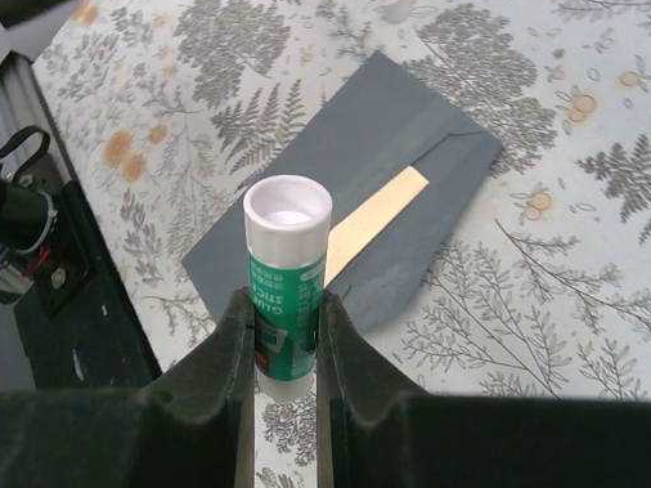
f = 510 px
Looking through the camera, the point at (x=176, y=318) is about 385 mm away.
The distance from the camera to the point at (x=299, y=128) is 379 mm.
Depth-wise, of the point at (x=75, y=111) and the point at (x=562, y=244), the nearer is the point at (x=562, y=244).
